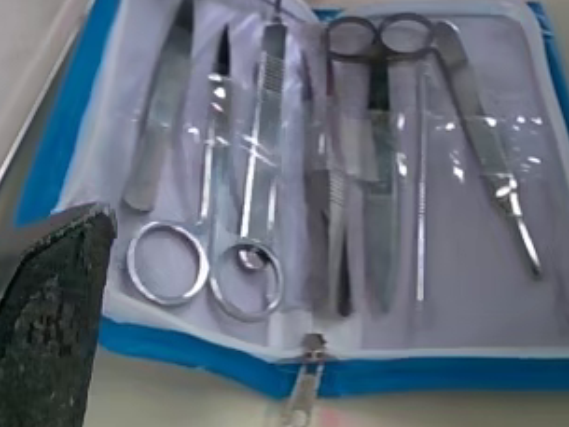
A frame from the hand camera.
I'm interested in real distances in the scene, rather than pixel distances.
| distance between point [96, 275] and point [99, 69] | 5 in. |
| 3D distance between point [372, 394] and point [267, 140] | 3 in. |
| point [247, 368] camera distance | 8 in. |
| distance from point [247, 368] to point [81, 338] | 4 in. |
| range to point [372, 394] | 8 in. |
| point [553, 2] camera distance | 11 in. |
